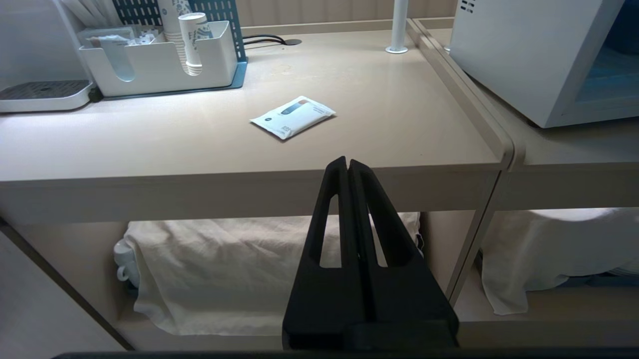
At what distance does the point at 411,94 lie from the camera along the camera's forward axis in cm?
63.4

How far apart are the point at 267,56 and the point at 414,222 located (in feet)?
1.84

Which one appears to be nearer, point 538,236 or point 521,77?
point 521,77

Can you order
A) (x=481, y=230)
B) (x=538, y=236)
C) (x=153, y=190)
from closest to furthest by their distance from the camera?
1. (x=153, y=190)
2. (x=481, y=230)
3. (x=538, y=236)

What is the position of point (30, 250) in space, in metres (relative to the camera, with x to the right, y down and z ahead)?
(-0.532, 0.119, 0.602)

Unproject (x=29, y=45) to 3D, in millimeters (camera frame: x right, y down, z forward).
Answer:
(-590, -286, 667)

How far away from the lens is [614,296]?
82.0cm

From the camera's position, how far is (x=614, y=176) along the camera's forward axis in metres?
0.47

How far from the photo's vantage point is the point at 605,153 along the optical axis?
0.47 metres

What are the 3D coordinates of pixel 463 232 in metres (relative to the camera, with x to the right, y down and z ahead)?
(0.260, 0.085, 0.595)

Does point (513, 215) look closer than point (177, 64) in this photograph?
No

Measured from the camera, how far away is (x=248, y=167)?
48.1cm

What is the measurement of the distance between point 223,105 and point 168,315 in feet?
1.81

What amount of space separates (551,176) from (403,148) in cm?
21.7

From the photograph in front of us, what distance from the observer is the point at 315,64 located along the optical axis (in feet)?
2.56

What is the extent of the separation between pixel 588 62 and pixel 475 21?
0.25 meters

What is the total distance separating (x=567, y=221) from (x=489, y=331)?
13.06 inches

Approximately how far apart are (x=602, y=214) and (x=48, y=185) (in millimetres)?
1049

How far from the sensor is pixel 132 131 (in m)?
0.58

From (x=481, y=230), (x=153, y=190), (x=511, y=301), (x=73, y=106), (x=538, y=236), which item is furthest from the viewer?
(x=511, y=301)

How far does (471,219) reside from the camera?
56.3cm

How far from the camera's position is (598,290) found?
0.83 m
